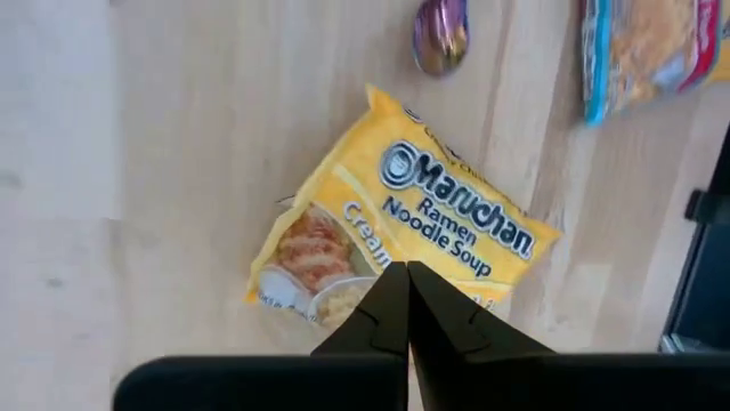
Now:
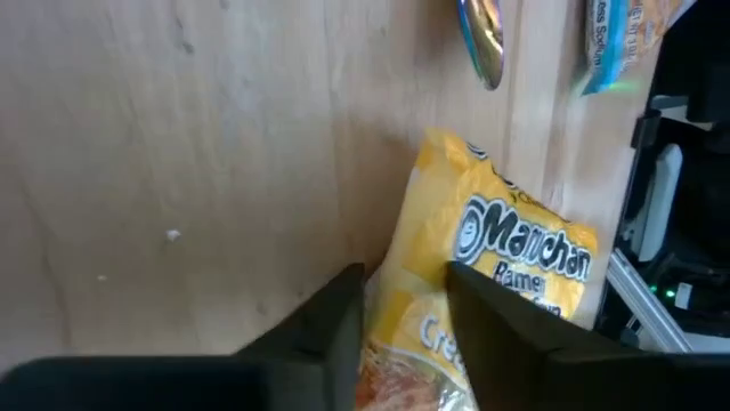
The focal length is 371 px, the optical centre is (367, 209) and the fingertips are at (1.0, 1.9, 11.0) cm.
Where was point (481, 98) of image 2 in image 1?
[455, 103]
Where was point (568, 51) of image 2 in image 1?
[563, 99]
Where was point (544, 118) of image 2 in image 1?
[532, 141]
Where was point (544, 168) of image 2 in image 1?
[537, 190]
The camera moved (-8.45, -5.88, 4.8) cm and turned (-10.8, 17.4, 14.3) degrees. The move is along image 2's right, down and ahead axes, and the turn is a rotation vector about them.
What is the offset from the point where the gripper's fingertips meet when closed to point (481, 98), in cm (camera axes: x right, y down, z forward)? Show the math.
Same point in image 1: (455, 103)
Lens distortion: small
With the camera's turn undone = (455, 103) rotated by (10.8, -17.4, -14.3) degrees = (304, 19)
Disparity in x = 304 − 481 = -177 px
Pixels from centre = 304 − 367 = -63 px
Depth = (focal length × move right − pixels from centre × move ahead) / disparity = (371 × (-8.45) − (-63) × 4.8) / (-177) = (-3134.95 − (-302.4)) / (-177) = -2832.55 / (-177) = 16.0 cm
Right of the camera = (x − centre x) × depth / focal length = (481 − 367) × 16.0 / 371 = 4.9 cm
Down from the camera = (y − centre y) × depth / focal length = (98 − 209) × 16.0 / 371 = -4.8 cm
From the fingertips = (right, down, depth) − fingertips = (4.9, -4.8, 16.0) − (1.0, 1.9, 11.0) = (3.9, -6.7, 5.0) cm
Would closing now pinch that exact spot? no
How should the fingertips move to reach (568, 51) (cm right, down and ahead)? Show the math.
Same point in image 1: (563, 99)
Lens distortion: small
With the camera's turn undone = (563, 99) rotated by (10.8, -17.4, -14.3) degrees = (406, 1)
Disparity in x = 406 − 568 = -162 px
Pixels from centre = 406 − 367 = 39 px
Depth = (focal length × move right − pixels from centre × move ahead) / disparity = (371 × (-8.45) − 39 × 4.8) / (-162) = (-3134.95 − 187.2) / (-162) = -3322.15 / (-162) = 20.5 cm
Right of the camera = (x − centre x) × depth / focal length = (568 − 367) × 20.5 / 371 = 11.1 cm
Down from the camera = (y − centre y) × depth / focal length = (51 − 209) × 20.5 / 371 = -8.7 cm
From the fingertips = (right, down, depth) − fingertips = (11.1, -8.7, 20.5) − (1.0, 1.9, 11.0) = (10.1, -10.6, 9.5) cm
Would closing now pinch that exact spot? no
